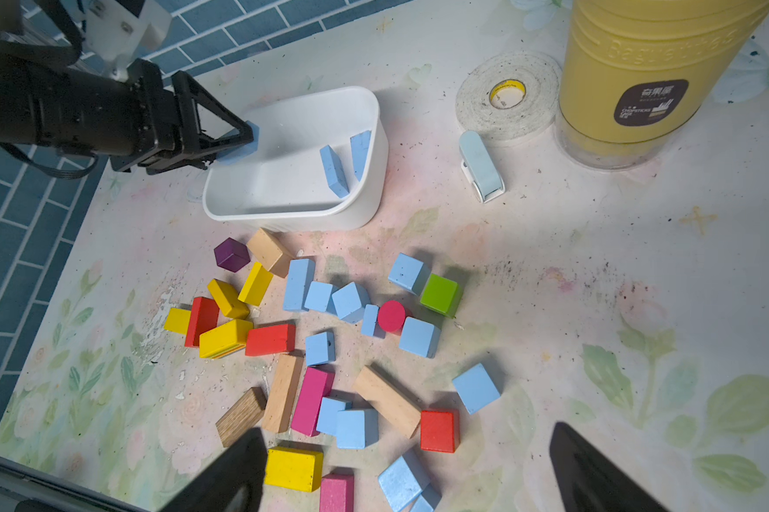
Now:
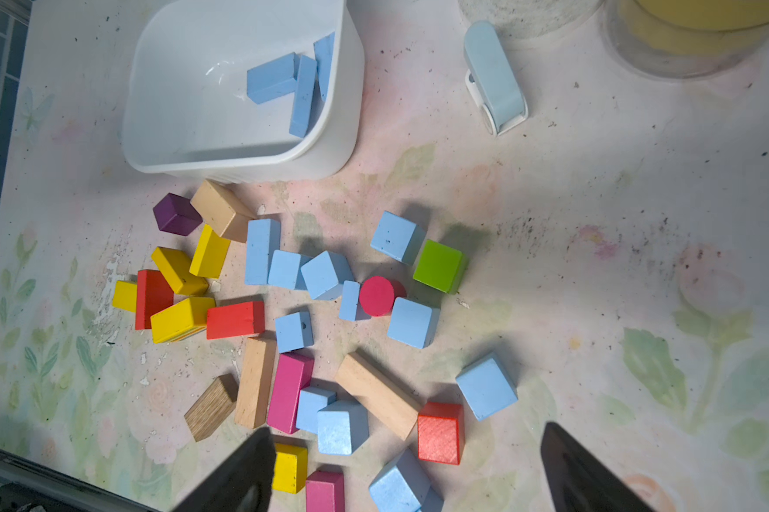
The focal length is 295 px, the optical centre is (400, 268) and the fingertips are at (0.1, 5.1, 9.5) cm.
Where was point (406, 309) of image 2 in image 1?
[414, 326]
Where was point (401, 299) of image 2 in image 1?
[411, 318]
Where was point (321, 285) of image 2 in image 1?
[348, 308]
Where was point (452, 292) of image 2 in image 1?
[450, 316]
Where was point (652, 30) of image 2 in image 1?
[582, 141]
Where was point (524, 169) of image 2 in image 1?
[504, 227]
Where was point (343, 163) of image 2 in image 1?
[368, 220]
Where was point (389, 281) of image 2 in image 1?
[402, 305]
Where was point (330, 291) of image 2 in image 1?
[354, 312]
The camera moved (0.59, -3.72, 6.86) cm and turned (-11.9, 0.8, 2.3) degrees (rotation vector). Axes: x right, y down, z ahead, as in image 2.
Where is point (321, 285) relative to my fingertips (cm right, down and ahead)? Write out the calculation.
Match in image 1: (348, 308)
Lens distortion: small, but non-square pixels can throw off triangulation
Estimated depth: about 24.7 cm
Right of the camera = (x - centre x) * depth / focal length = (321 - 400) * 24.7 / 295 = -6.6 cm
Down from the camera = (y - centre y) * depth / focal length = (285 - 268) * 24.7 / 295 = 1.4 cm
From the fingertips = (right, down, depth) - fingertips = (-6.6, 1.4, 24.7) - (0.1, 5.1, 9.5) = (-6.7, -3.7, 15.2) cm
Between the fingers? no
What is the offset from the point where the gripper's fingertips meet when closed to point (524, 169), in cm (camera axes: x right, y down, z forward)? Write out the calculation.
Match in image 1: (504, 227)
Lens distortion: small
With the camera's turn undone = (504, 227) rotated by (11.9, -0.8, -2.3) degrees = (502, 158)
Parallax in x = 502 - 524 = -22 px
Pixels from centre = 502 - 400 = 102 px
Depth = (focal length * move right - pixels from centre * move ahead) / parallax = (295 * 0.59 - 102 * 6.86) / (-22) = (174.05 - 699.72) / (-22) = -525.67 / (-22) = 23.9 cm
Right of the camera: about 10.1 cm
Down from the camera: about -7.5 cm
From the fingertips = (right, down, depth) - fingertips = (10.1, -7.5, 23.9) - (0.1, 5.1, 9.5) = (10.0, -12.6, 14.4) cm
Between the fingers? no
